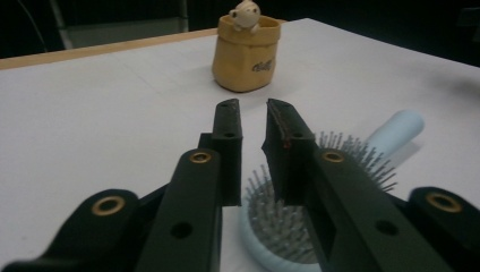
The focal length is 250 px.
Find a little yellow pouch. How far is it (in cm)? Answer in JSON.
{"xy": [246, 51], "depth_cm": 28.0}
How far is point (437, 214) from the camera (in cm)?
5.7
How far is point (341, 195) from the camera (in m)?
0.062
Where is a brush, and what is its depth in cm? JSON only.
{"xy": [274, 231], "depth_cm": 13.4}
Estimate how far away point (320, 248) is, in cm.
7.2
